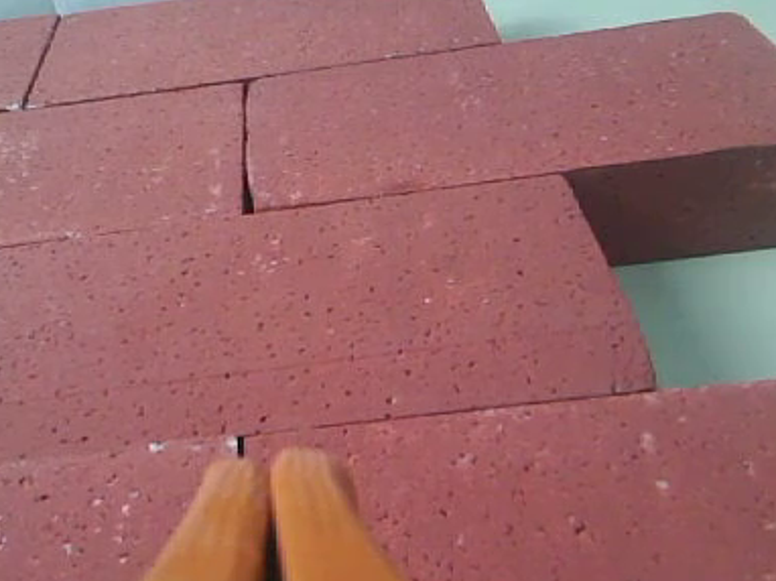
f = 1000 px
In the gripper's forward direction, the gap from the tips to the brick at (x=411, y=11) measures 43.8 cm.
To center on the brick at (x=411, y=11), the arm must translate right.
